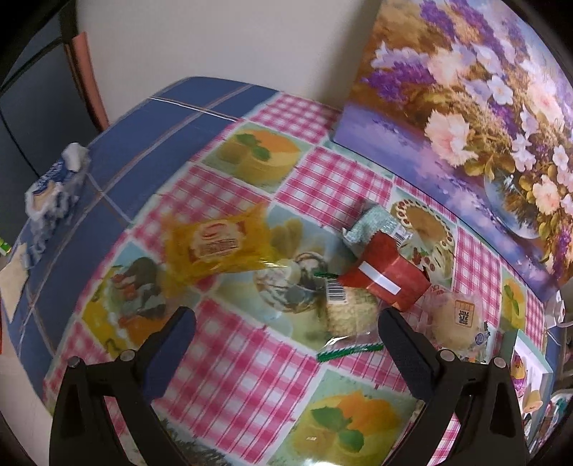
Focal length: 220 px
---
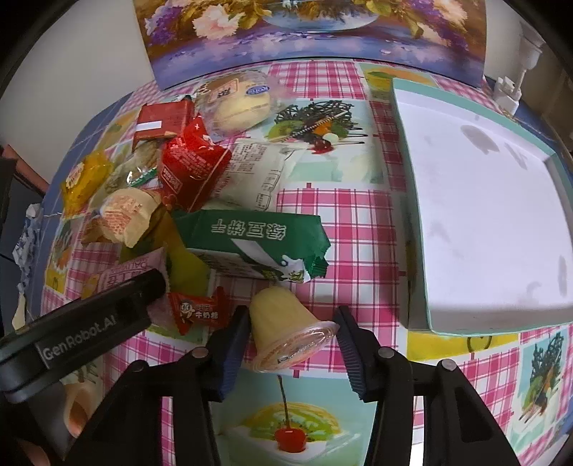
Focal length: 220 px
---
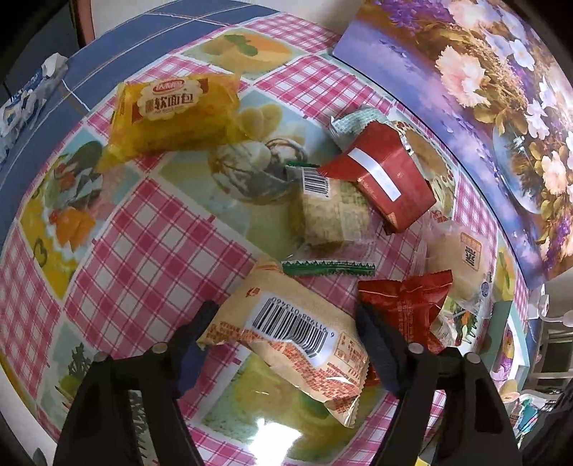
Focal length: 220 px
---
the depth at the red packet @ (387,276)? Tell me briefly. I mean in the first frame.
Approximately 16.5 cm.
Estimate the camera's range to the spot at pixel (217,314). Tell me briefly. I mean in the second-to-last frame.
Close to 12.5 cm.
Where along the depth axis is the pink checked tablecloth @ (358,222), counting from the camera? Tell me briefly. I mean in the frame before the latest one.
It's 14.1 cm away.
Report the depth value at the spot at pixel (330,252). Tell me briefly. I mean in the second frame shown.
13.7 cm from the camera.
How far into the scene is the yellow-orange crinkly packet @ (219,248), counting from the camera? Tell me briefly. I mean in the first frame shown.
It's roughly 16.3 cm from the lens.
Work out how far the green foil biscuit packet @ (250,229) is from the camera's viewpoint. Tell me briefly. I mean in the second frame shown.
I'd say 10.5 cm.
